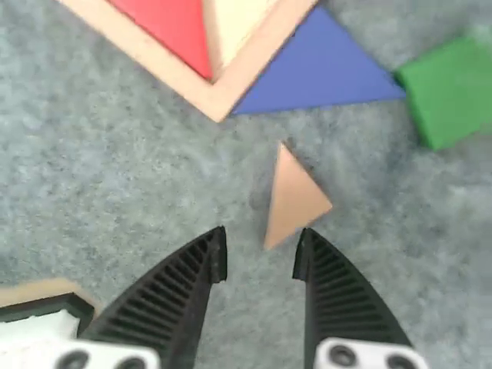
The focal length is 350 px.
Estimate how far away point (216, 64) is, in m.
0.127
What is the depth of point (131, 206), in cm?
15.1
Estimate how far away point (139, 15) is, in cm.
11.7
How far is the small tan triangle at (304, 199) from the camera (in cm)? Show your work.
Real size ≈ 2.6 cm
Endpoints: (271, 195), (331, 204)
Apparent size = √((331 - 271)² + (204 - 195)²) = 61 px
Distance = focal length · real size / apparent size = 350 · 2.6 / 61 = 14.9 cm
